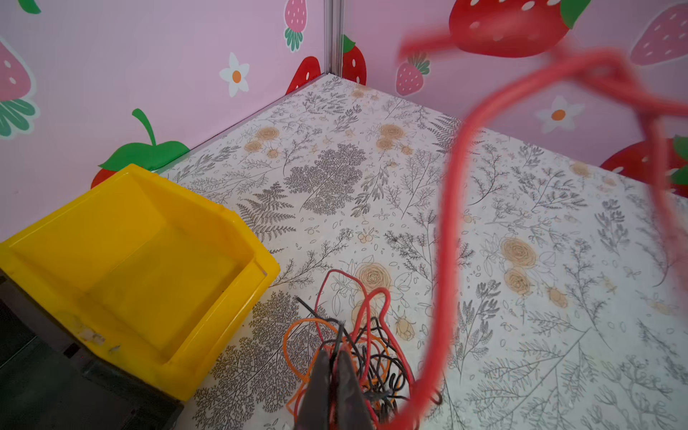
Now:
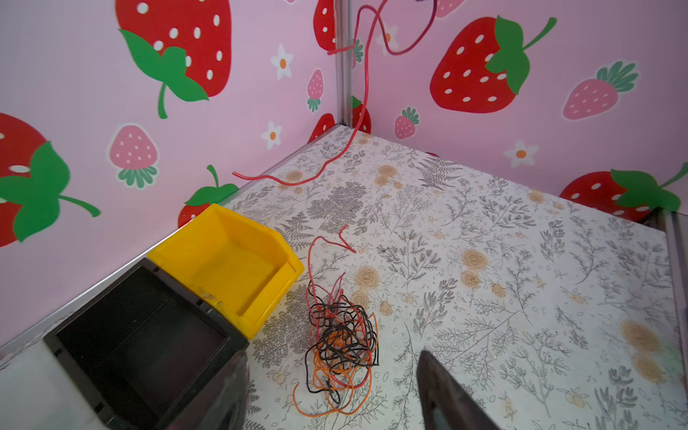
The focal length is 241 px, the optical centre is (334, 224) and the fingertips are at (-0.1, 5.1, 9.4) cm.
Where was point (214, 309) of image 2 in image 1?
[101, 361]
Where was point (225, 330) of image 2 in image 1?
[130, 394]
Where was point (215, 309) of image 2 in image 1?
[104, 360]
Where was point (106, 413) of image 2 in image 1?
out of view
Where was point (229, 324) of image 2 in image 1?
[136, 382]
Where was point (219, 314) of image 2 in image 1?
[113, 368]
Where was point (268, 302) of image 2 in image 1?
[221, 327]
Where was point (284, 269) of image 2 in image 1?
[247, 271]
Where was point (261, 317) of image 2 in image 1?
[208, 355]
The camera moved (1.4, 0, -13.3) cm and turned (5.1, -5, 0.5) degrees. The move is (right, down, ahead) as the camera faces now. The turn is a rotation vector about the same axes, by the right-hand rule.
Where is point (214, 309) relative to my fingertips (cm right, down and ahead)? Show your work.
Match in image 1: (101, 361)
Lens distortion: small
Without the rotation = (101, 361) rotated by (-5.1, 5, -0.5) degrees = (129, 381)
Parallax in x = 129 − 214 = -85 px
Pixels from centre = 129 − 334 = -205 px
Depth = (focal length × move right − pixels from centre × move ahead) / parallax = (241 × 1.4 − (-205) × (-13.3)) / (-85) = (337.4 − 2726.5) / (-85) = -2389.1 / (-85) = 28.1 cm
Right of the camera ≈ -14.0 cm
Down from the camera ≈ 9.2 cm
Offset = (right, down, depth) − fingertips = (-14.0, 9.2, 28.1) − (-0.1, 5.1, 9.4) = (-13.9, 4.1, 18.7) cm
Is that point where the fingertips would close? no
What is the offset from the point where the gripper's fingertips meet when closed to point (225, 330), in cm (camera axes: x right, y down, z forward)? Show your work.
Match in image 1: (130, 394)
Lens distortion: small
Without the rotation = (130, 394) rotated by (-5.1, 5, -0.5) degrees = (153, 417)
Parallax in y = 417 − 330 = 87 px
Pixels from centre = 417 − 224 = 193 px
Depth = (focal length × move down − pixels from centre × move ahead) / parallax = (241 × 0 − 193 × (-13.3)) / 87 = (0 − (-2566.9)) / 87 = 2566.9 / 87 = 29.5 cm
Right of the camera ≈ -13.3 cm
Down from the camera ≈ 12.1 cm
Offset = (right, down, depth) − fingertips = (-13.3, 12.1, 29.5) − (-0.1, 5.1, 9.4) = (-13.2, 7.0, 20.1) cm
Is that point where the fingertips would close? no
